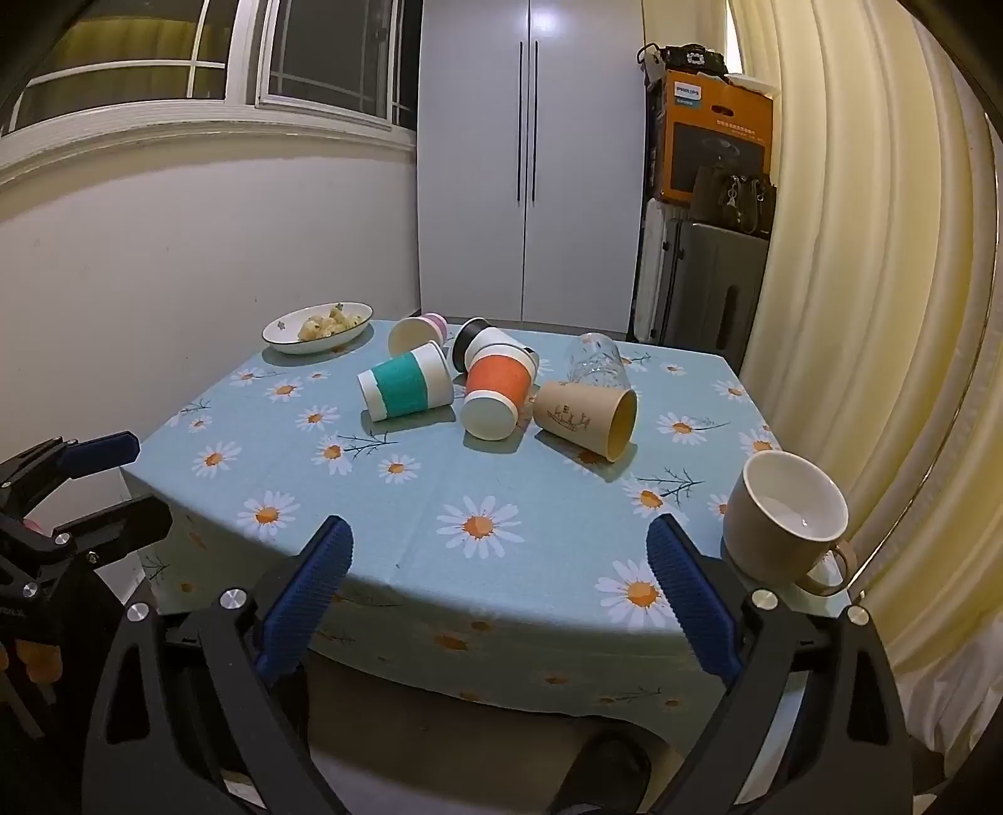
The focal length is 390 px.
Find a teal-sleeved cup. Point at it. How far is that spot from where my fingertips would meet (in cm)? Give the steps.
Where the fingertips would meet: at (500, 523), depth ≈ 12.9 cm
Teal-sleeved cup: at (409, 383), depth ≈ 38.8 cm
Ahead = object depth - fingertip depth = 38.8 - 12.9 = 25.9 cm
Right of the fingertips ≈ -9.1 cm
Down from the fingertips ≈ -7.1 cm
Straight-line distance = sqrt(ahead^2 + right^2 + down^2) = sqrt(25.9^2 + (-9.1)^2 + (-7.1)^2) = 28.4 cm
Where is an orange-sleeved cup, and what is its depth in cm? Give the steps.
Pixel: (503, 372)
Opposite edges: (466, 381), (524, 401)
Span in pixels = sqrt((524 - 466)^2 + (401 - 381)^2) = 61 px
True span ≈ 6.0 cm
Distance = focal length * true span / span in pixels = 390 * 6.0 / 61 = 38.4 cm
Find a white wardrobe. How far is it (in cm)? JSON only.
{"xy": [531, 91], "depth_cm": 118.8}
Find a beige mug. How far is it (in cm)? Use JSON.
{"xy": [775, 536], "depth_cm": 19.5}
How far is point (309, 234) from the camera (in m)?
0.98
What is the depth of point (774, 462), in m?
0.25
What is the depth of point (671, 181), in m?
1.08
